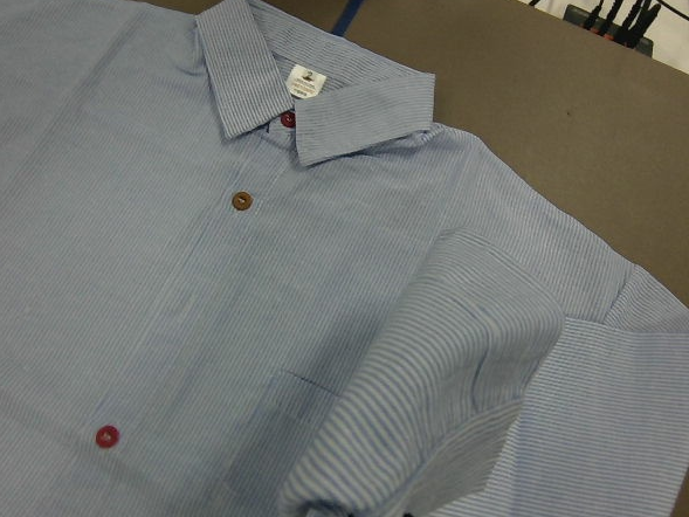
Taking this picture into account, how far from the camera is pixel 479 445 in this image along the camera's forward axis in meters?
0.209

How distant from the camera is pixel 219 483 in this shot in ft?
1.044

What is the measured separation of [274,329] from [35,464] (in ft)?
0.519

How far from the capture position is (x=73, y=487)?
31.1 cm

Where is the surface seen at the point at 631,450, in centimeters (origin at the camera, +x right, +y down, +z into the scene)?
(17.6, 11.8, 33.6)

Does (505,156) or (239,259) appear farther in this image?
(505,156)

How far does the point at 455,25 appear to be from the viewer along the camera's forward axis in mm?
424

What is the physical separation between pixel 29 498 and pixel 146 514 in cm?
6.7

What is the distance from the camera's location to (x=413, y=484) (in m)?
0.172

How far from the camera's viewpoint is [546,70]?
16.47 inches

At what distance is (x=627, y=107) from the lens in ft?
1.360

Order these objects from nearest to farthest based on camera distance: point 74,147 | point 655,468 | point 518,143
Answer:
1. point 655,468
2. point 74,147
3. point 518,143

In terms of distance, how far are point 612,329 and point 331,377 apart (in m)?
0.184

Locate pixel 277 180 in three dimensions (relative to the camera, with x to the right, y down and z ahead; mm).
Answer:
(-46, -54, 375)

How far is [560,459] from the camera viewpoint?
1.070 feet

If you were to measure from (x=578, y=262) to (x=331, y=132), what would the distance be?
0.193 metres

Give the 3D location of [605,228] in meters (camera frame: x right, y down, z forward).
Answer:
(0.184, -0.021, 0.385)

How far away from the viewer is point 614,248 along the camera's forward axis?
38.1 centimetres

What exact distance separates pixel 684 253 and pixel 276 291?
0.940ft

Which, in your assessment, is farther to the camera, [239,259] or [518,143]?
[518,143]

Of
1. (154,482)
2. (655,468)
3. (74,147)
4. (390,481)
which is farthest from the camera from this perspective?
(74,147)

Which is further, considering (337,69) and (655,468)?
(337,69)

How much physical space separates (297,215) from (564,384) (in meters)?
0.202
